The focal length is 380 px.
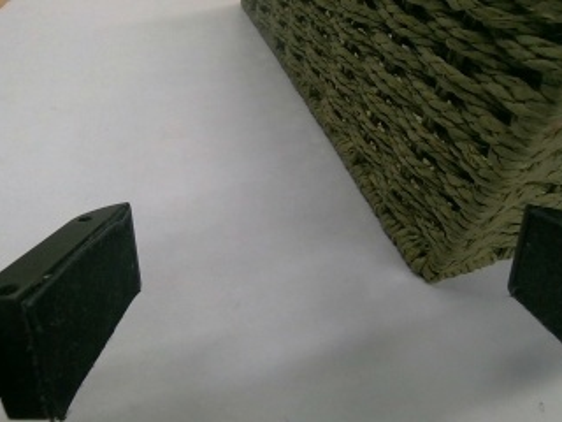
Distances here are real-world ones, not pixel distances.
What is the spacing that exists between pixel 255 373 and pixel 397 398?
42 millimetres

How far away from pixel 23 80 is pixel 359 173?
0.20 m

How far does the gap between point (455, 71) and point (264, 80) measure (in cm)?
14.0

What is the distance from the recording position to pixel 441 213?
12.1 cm

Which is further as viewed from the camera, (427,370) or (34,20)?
(34,20)

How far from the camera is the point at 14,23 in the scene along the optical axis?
0.26 metres

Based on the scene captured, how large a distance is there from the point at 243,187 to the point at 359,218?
51 mm

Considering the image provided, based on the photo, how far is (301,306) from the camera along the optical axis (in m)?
0.13

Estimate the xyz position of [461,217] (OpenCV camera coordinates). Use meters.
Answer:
(0.054, 0.002, 0.113)

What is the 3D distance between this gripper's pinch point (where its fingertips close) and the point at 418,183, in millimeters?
43

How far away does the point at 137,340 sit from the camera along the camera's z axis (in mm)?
120

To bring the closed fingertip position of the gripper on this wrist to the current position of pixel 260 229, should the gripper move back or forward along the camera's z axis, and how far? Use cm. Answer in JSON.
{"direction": "forward", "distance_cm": 4.0}

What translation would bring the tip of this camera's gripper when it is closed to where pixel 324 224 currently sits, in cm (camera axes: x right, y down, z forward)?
(0.6, 0.3, 4.3)

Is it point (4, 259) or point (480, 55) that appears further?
point (4, 259)

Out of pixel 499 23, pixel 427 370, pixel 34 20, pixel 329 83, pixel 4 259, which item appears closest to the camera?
pixel 499 23

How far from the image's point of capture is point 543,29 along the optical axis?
79mm

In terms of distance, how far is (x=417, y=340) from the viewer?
123 millimetres

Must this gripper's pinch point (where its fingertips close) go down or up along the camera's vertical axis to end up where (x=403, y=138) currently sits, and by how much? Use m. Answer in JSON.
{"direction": "up", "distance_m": 0.028}

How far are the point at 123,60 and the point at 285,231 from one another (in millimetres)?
164

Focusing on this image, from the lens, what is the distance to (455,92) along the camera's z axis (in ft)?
0.34

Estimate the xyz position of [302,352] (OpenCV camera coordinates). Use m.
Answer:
(0.007, 0.044, 0.119)

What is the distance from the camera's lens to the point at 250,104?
20.7 cm

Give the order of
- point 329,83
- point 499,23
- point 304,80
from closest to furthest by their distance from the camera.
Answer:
point 499,23 < point 329,83 < point 304,80

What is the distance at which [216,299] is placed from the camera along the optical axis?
13.0 cm

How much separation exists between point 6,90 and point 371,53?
0.20 meters

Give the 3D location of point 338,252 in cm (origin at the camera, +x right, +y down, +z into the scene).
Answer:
(2.2, 1.6, 14.5)

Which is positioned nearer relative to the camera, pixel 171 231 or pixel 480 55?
pixel 480 55
